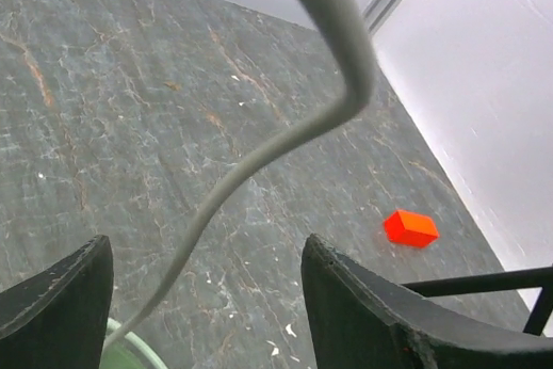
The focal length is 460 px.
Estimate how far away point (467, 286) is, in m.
0.341
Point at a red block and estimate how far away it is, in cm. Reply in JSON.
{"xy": [410, 226], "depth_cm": 48.4}
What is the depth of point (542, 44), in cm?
58.3
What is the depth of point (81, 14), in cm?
50.2
